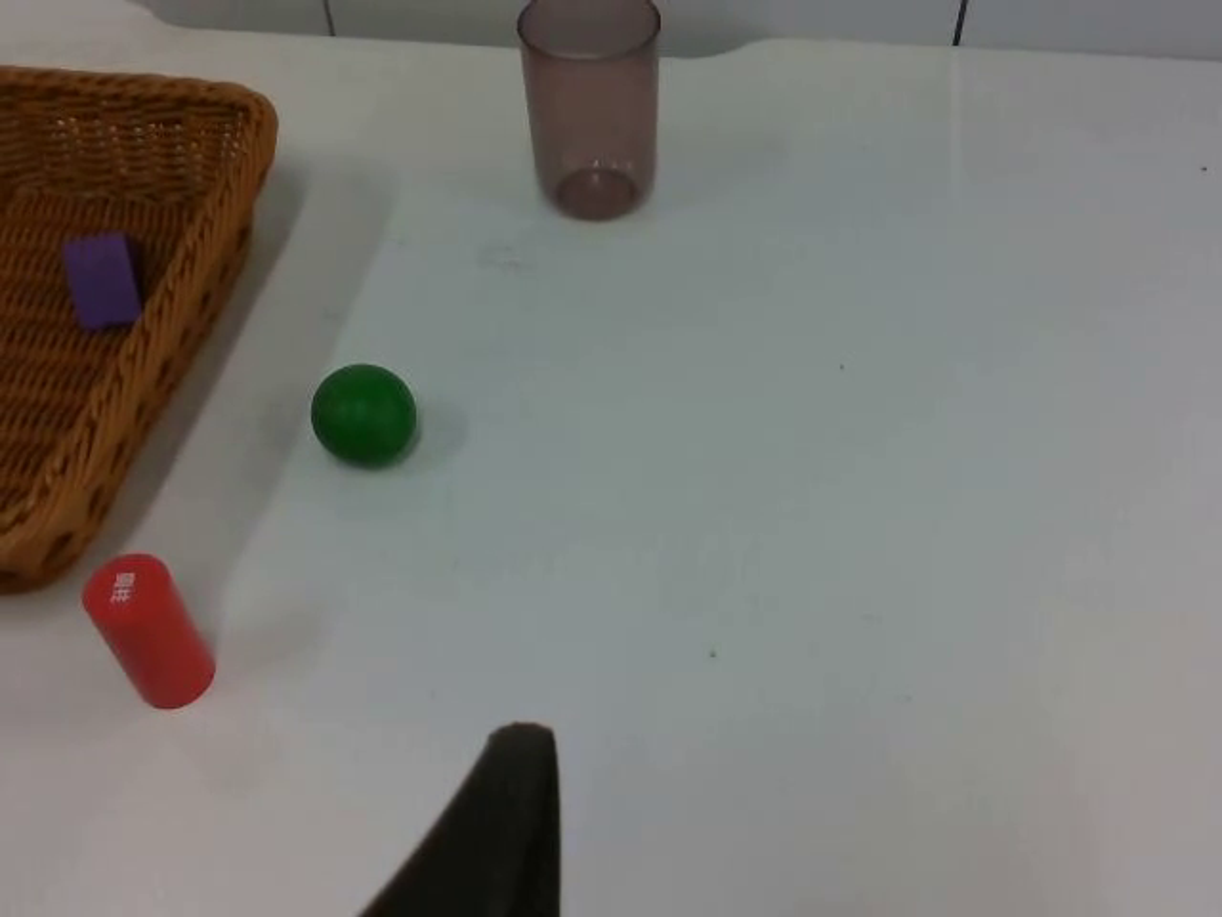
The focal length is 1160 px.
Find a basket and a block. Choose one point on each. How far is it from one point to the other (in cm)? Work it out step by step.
Basket: pixel (159, 161), depth ≈ 61.2 cm
Block: pixel (100, 262), depth ≈ 53.8 cm
Offset across the image ≈ 6.7 cm
Depth offset = 61.2 − 53.8 = 7.4 cm
Straight-line distance = √(offset across the image² + depth offset²) = √(6.7² + 7.4²) = 10.0 cm
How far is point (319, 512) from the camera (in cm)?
50.1
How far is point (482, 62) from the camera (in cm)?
73.5
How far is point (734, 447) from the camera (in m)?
0.517
